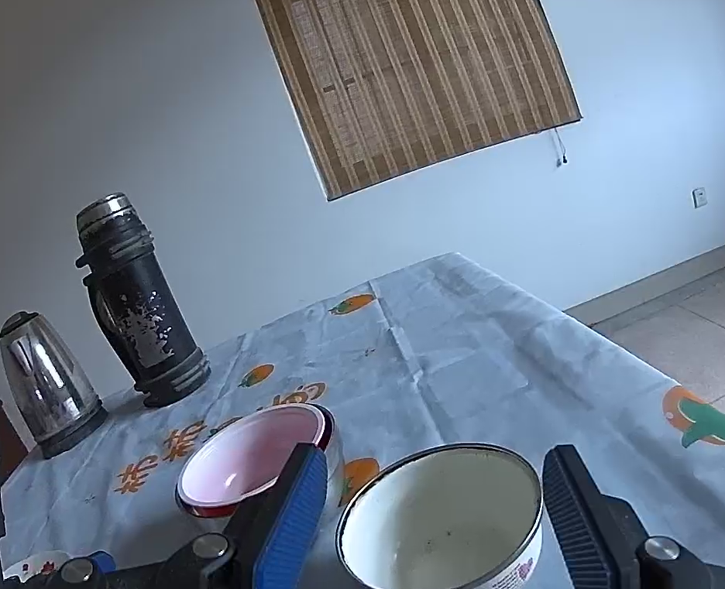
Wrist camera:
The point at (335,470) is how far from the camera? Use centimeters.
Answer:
29.2 centimeters
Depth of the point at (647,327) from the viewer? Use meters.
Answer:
1.872 meters
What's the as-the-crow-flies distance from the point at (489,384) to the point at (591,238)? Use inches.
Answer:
74.9 inches
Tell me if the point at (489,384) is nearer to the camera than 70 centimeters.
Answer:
yes
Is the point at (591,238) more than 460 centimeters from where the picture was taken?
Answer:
no
